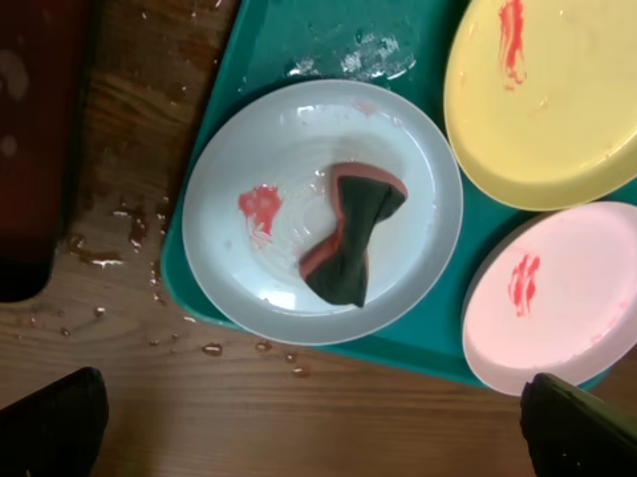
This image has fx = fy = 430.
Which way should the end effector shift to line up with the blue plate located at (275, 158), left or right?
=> Left
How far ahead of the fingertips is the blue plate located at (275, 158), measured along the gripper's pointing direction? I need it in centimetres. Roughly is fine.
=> 20 centimetres
